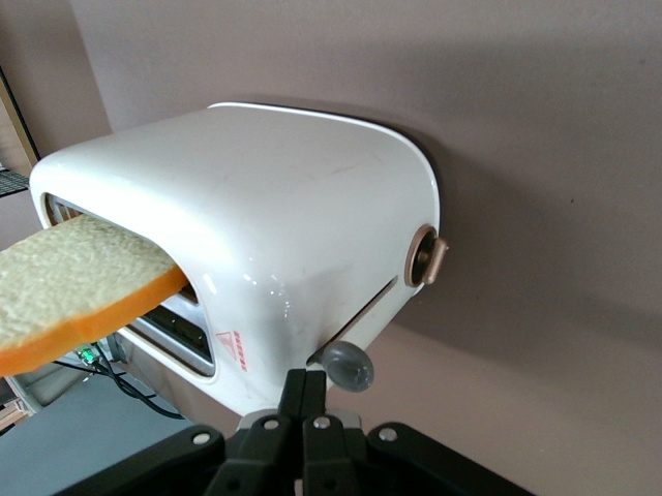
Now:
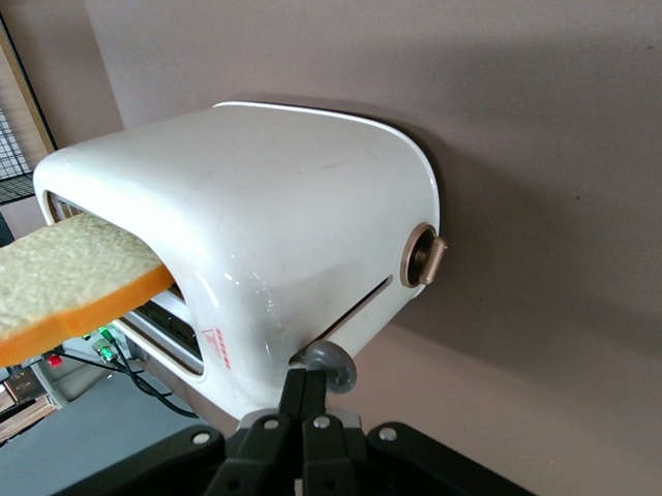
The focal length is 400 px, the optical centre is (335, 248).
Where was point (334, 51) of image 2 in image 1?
[335, 54]
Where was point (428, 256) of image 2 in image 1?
[430, 257]
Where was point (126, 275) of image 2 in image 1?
[137, 279]
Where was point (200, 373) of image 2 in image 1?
[209, 375]
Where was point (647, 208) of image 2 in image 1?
[636, 210]
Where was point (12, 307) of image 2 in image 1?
[22, 313]
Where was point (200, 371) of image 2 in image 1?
[209, 373]
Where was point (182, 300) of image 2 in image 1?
[195, 302]
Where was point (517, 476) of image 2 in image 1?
[508, 466]
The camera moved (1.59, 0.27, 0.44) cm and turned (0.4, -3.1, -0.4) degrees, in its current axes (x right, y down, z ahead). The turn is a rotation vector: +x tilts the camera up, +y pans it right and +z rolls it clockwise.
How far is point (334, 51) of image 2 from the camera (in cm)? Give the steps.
Match in image 1: (335, 54)
Lens distortion: small
With the camera's turn undone = (335, 54) rotated by (-0.4, 3.1, 0.4) degrees = (358, 57)
Shift in x = 358 - 334 = 24 px
Pixels from centre = 358 - 335 = 23 px
Depth = (focal length * move right - pixels from centre * move ahead) / shift = (400 * 1.59 - 23 * 0.44) / 24 = (636 - 10.12) / 24 = 625.88 / 24 = 26.1 cm
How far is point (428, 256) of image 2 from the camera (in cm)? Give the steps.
Match in image 1: (430, 257)
Lens distortion: small
With the camera's turn undone = (430, 257) rotated by (-0.4, 3.1, 0.4) degrees = (453, 261)
Shift in x = 453 - 428 = 25 px
Pixels from centre = 453 - 335 = 118 px
Depth = (focal length * move right - pixels from centre * move ahead) / shift = (400 * 1.59 - 118 * 0.44) / 25 = (636 - 51.92) / 25 = 584.08 / 25 = 23.4 cm
